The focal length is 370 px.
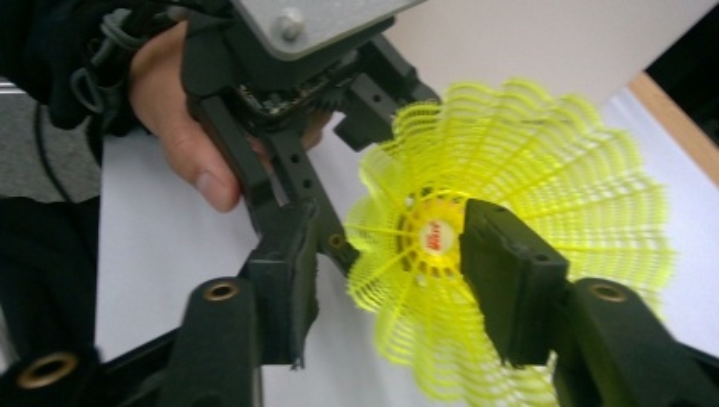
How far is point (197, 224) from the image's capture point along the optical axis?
0.21m

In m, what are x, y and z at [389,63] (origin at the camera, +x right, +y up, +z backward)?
(0.013, 0.058, -0.154)

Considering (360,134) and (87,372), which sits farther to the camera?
(360,134)

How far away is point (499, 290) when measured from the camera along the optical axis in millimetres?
79

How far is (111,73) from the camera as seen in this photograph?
0.557 ft

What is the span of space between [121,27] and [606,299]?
7.66 inches

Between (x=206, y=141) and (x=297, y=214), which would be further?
(x=206, y=141)

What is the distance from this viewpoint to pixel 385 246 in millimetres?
132

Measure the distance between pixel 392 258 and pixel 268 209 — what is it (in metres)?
0.05

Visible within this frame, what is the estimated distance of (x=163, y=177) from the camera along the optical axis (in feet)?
0.73

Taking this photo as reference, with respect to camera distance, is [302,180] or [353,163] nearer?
[302,180]

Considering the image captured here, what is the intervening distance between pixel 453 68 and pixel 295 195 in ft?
0.54

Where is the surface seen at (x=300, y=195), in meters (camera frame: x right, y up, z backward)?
(-0.021, 0.003, -0.134)

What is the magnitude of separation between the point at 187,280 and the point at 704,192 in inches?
17.19

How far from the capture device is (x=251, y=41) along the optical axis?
0.12m

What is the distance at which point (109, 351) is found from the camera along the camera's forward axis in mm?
169

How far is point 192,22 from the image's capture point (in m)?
0.12

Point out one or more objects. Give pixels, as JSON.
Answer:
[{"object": "shuttlecock", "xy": [438, 238]}]
